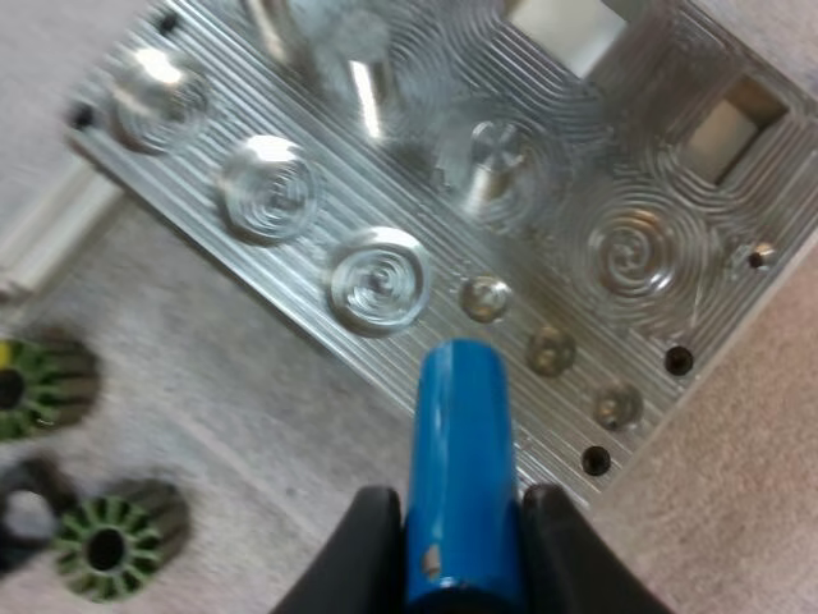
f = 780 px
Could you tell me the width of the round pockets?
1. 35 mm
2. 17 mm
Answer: 1
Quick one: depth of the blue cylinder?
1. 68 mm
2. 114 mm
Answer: 2
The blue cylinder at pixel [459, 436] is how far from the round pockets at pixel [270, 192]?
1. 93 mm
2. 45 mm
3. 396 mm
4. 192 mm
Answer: 4
